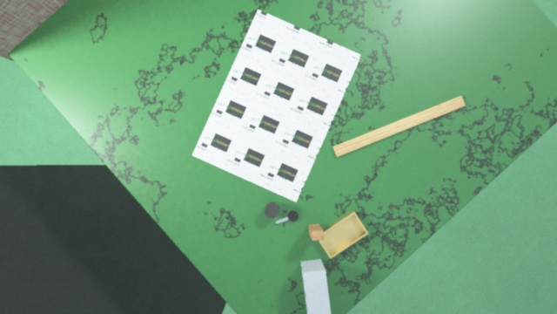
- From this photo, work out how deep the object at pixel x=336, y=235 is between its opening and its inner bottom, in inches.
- 0.4 inches
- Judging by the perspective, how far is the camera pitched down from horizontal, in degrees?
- 89 deg
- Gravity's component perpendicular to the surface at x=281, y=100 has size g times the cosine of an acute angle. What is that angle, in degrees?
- 0 deg
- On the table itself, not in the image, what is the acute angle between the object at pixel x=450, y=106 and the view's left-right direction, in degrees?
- 22 deg
